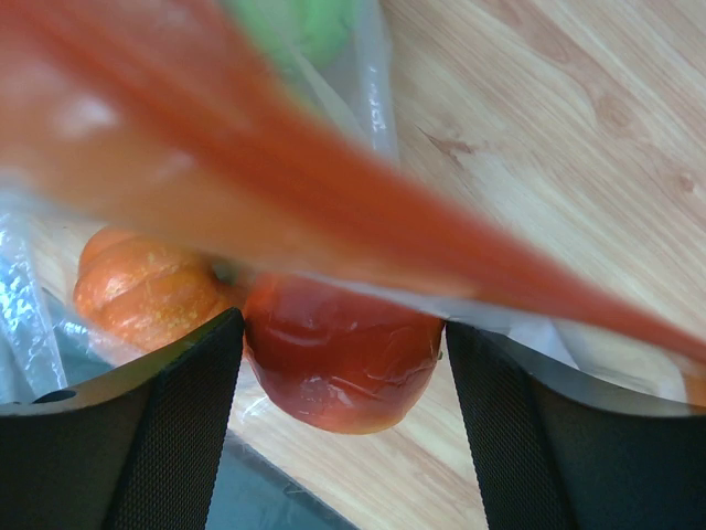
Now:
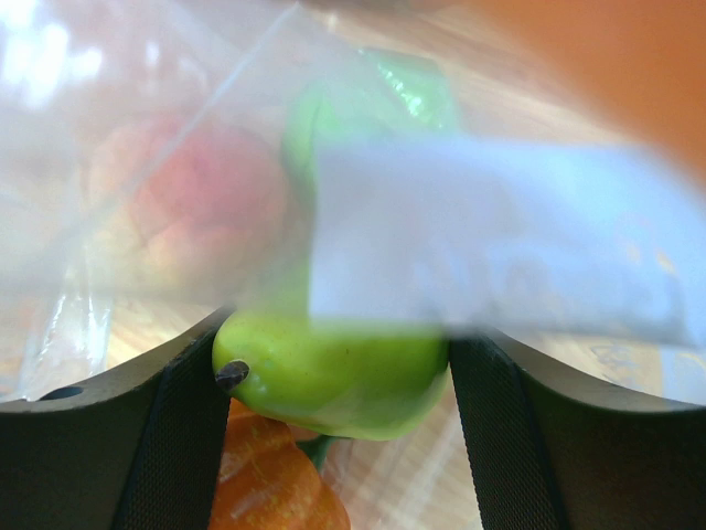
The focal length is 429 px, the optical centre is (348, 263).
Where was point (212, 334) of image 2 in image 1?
on the gripper
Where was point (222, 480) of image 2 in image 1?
moved
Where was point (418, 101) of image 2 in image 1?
out of view
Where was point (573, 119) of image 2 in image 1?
[514, 42]
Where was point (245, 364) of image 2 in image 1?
moved
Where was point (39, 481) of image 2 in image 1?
on the gripper
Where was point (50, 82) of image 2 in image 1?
out of view
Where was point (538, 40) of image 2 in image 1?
out of view
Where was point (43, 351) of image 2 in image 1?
out of view
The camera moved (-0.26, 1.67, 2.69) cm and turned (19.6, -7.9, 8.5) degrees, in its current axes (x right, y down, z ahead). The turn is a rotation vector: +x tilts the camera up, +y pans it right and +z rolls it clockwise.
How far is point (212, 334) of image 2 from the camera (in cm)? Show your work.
Same point in image 1: it moves with the camera, so can't triangulate
Estimated depth: about 11.4 cm
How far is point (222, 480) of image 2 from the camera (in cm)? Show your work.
Same point in image 1: it moved, so can't triangulate
Estimated depth: about 12.0 cm
